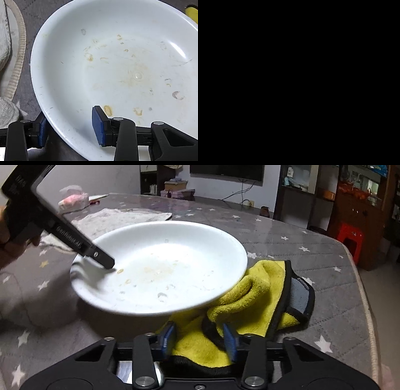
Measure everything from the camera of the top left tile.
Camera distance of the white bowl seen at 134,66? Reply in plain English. The camera is separated from the white bowl seen at 134,66 by 0.214 metres.
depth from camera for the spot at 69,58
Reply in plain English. The distance from the camera to the spot at 69,58 comes out to 0.195 metres.
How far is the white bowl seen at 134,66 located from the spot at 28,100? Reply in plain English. The white bowl seen at 134,66 and the spot at 28,100 are 0.124 metres apart.
